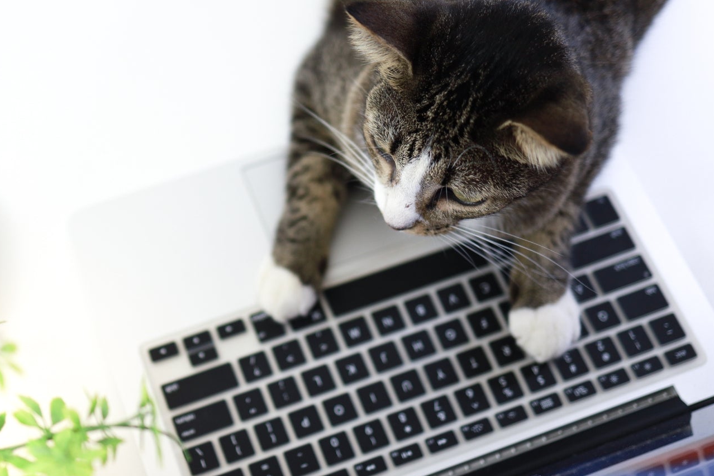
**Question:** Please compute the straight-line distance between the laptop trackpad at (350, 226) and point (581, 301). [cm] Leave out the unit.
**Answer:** 13.3

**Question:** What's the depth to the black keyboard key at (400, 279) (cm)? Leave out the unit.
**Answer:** 48.1

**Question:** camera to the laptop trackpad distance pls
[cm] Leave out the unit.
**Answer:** 50.6

